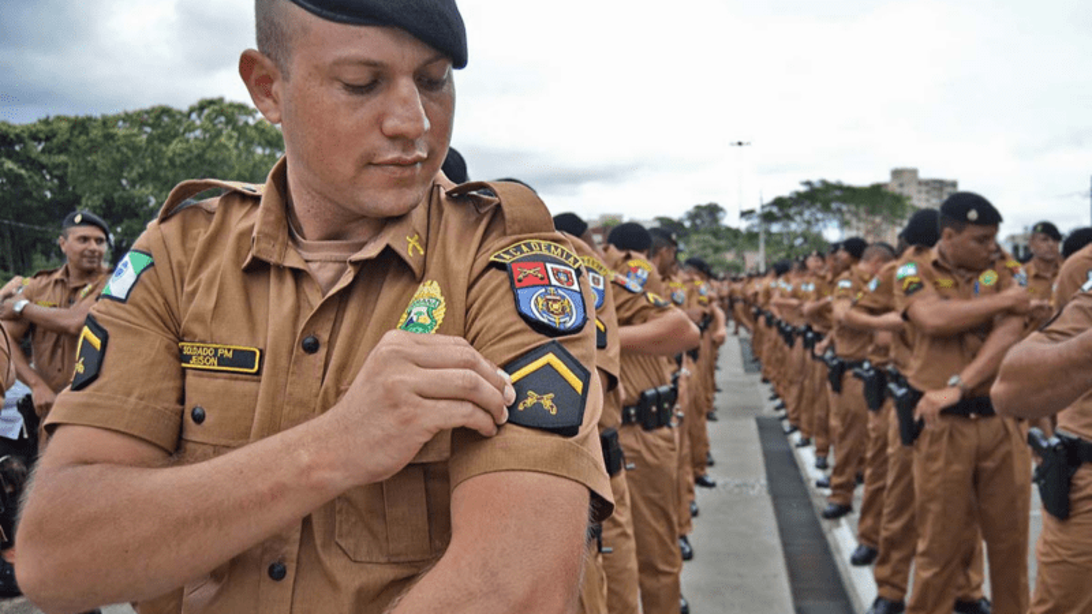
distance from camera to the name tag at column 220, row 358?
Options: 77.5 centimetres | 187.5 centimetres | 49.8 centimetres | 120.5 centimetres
120.5 centimetres
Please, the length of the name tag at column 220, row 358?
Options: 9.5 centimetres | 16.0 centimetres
9.5 centimetres
